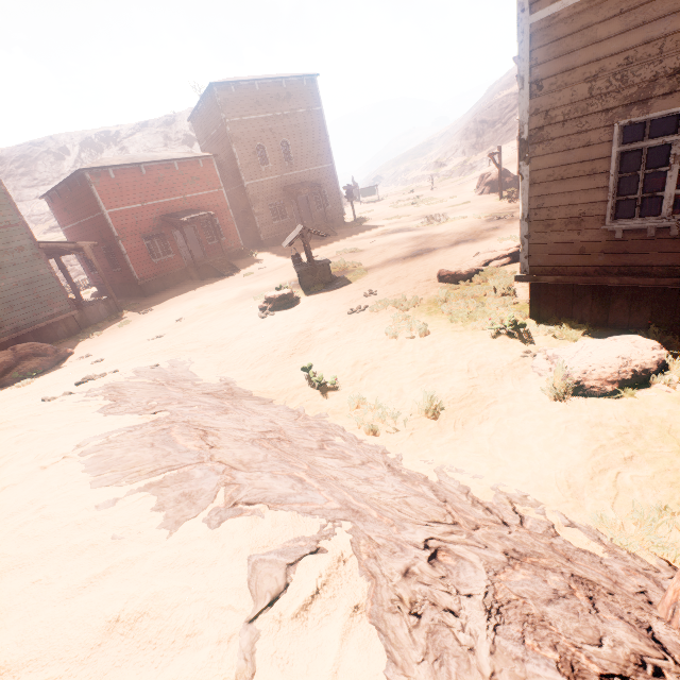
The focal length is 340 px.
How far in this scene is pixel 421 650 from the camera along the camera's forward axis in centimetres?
103

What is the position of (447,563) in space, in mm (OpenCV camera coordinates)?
(496, 1029, 1564)

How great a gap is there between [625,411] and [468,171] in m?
53.9

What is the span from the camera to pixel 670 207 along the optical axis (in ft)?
16.4

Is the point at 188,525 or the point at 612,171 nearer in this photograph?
the point at 188,525

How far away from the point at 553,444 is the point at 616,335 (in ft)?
10.4

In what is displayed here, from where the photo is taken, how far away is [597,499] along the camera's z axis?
349cm

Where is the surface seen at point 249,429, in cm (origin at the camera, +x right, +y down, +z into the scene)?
(-92, 91, 345)

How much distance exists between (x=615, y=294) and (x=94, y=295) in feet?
97.3

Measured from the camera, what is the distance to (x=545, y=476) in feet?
12.8

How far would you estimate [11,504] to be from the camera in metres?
1.75

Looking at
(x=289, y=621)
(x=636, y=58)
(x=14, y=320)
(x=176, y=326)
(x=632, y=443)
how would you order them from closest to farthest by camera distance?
(x=289, y=621) → (x=632, y=443) → (x=636, y=58) → (x=176, y=326) → (x=14, y=320)

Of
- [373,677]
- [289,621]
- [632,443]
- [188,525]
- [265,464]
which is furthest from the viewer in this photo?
[632,443]

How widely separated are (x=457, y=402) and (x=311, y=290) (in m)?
8.94

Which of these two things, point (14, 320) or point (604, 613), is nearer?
point (604, 613)

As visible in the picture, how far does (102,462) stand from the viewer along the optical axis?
80.6 inches

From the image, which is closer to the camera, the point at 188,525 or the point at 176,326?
the point at 188,525

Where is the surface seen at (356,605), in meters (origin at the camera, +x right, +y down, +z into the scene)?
(0.06, 0.89, 1.14)

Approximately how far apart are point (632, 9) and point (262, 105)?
995 inches

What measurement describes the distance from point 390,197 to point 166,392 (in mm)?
51961

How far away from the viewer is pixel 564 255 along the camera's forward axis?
6.20m

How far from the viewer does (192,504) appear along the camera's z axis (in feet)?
5.40

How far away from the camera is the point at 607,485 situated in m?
3.60
